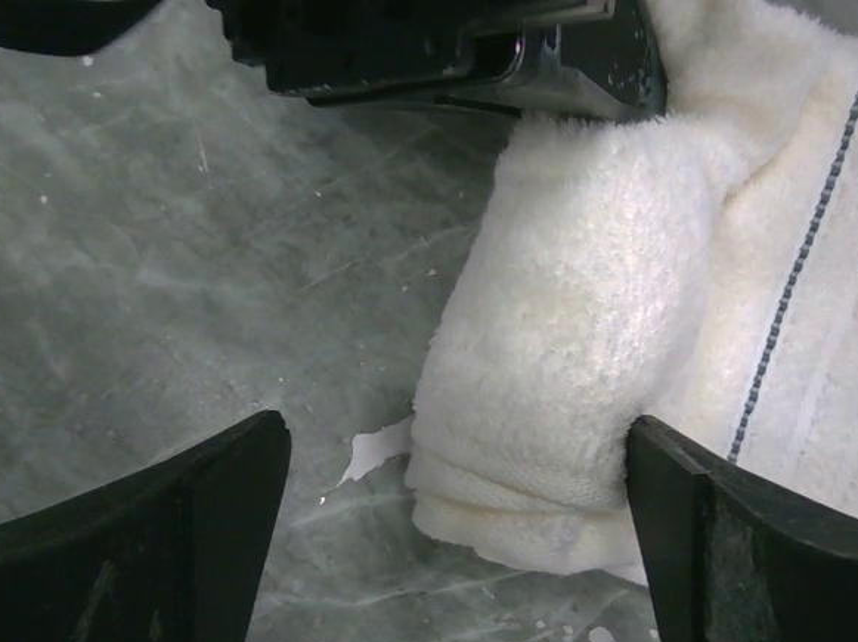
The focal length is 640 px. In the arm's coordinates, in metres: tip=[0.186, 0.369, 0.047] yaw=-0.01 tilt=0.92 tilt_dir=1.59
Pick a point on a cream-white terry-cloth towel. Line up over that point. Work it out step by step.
Cream-white terry-cloth towel: at (781, 269)
Going straight down, the gripper lands at: (453, 431)
Error right in the picture ≈ 0.086 m
Error up in the picture ≈ 0.042 m
Picture right, in the arm's axes = (cos(yaw), sin(yaw)) = (cos(-0.01), sin(-0.01)) = (1.000, -0.010)
Picture up, in the arm's axes = (-sin(yaw), cos(yaw)) = (0.010, 1.000)
Move = error right × picture right + error up × picture up = 0.086 × (1.000, -0.010) + 0.042 × (0.010, 1.000) = (0.086, 0.041) m
New position = tip + move = (0.186, 0.369) + (0.086, 0.041) = (0.272, 0.410) m
Length of the move = √(0.086² + 0.041²) = 0.095 m
Already lined up (within 0.02 m)? 0.095 ≥ 0.02, so no
